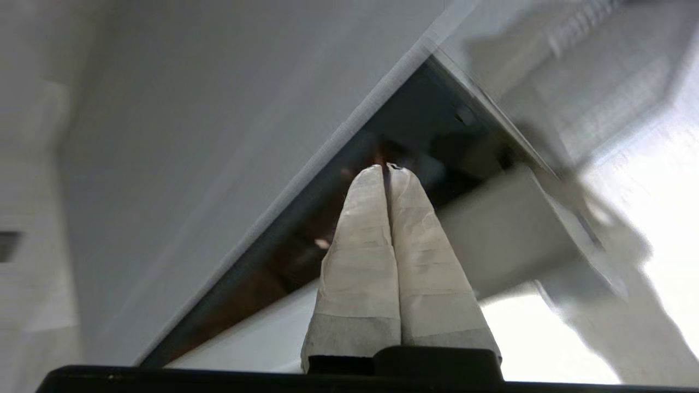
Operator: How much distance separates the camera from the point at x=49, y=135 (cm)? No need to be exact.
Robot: 46 centimeters
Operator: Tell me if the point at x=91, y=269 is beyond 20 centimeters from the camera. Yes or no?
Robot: Yes
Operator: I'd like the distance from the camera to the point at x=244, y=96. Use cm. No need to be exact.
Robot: 20 centimeters
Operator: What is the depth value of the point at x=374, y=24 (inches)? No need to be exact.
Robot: 6 inches
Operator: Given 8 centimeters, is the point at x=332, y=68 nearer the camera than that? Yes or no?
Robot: No
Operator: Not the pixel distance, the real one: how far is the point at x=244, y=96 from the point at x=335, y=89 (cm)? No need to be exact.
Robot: 7 centimeters
